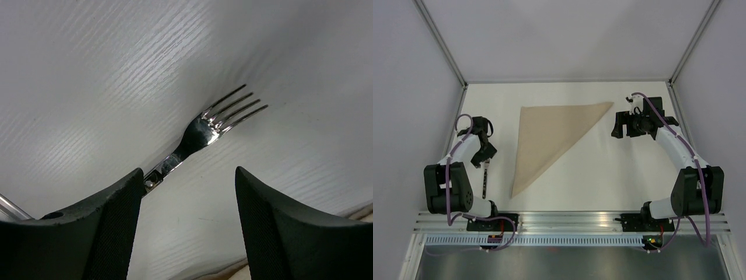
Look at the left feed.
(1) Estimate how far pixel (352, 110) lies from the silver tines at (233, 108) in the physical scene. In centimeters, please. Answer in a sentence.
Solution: The segment joining the silver tines at (233, 108) and pixel (352, 110) has a length of 8.1 centimeters.
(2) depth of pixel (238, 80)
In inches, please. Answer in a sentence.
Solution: In this image, the depth of pixel (238, 80) is roughly 6.1 inches.
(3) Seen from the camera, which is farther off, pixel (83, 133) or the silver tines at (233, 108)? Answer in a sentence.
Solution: Of pixel (83, 133) and the silver tines at (233, 108), the one farther from the camera is pixel (83, 133).
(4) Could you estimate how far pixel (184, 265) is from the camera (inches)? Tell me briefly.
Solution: From the lens, pixel (184, 265) is about 9.8 inches away.
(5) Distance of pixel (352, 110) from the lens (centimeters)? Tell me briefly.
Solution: The z-distance from the camera to pixel (352, 110) is 15.5 centimeters.
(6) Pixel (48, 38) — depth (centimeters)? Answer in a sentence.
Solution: Seen from the camera, pixel (48, 38) lies at a depth of 15.9 centimeters.
